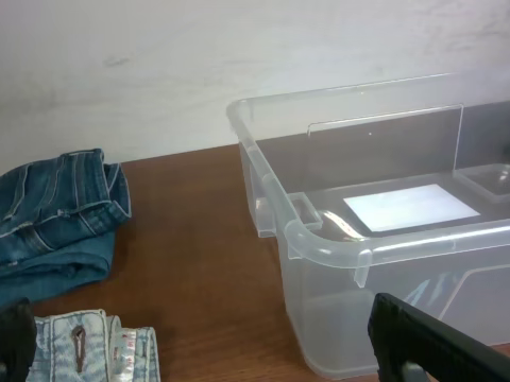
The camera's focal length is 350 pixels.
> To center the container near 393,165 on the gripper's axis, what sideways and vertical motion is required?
9.6 inches right; 3.6 inches down
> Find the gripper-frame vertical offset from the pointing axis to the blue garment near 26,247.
5.0 inches down
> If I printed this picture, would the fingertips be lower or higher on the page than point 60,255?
lower
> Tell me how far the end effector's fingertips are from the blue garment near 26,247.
12.0 inches
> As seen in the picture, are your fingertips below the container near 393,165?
yes
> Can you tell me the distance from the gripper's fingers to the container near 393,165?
17.0 inches
